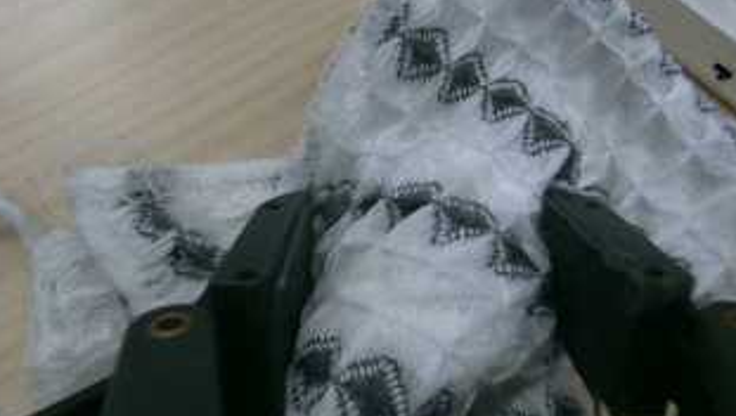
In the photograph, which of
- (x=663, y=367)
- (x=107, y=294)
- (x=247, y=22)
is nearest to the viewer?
(x=663, y=367)

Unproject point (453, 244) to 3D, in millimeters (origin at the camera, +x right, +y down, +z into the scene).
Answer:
(14, 6, 81)

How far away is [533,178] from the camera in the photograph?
9.1cm

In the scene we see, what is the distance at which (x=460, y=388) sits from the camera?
7.1cm

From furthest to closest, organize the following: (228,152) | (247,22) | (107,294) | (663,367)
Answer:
1. (247,22)
2. (228,152)
3. (107,294)
4. (663,367)

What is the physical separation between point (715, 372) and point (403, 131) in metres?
0.061

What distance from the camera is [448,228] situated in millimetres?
82

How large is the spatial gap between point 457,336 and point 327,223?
3.5cm

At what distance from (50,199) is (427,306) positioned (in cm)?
9.4

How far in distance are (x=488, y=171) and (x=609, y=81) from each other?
1.47 inches

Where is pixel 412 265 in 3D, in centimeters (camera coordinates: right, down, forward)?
(0.7, 0.9, 8.0)

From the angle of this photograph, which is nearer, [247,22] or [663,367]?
[663,367]

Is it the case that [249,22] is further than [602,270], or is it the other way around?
[249,22]

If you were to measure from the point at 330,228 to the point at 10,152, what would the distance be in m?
0.086

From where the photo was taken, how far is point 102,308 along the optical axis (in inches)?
3.49

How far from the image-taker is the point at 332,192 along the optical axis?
0.098 meters

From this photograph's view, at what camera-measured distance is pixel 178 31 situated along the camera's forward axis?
14.6 cm

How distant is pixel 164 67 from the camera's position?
5.50 inches

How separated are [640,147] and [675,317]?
48mm

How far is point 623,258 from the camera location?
7.1 cm

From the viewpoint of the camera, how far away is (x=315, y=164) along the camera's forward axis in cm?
10.0

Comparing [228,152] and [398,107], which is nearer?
[398,107]

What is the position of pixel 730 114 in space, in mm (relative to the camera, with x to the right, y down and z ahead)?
(103, -27, 140)
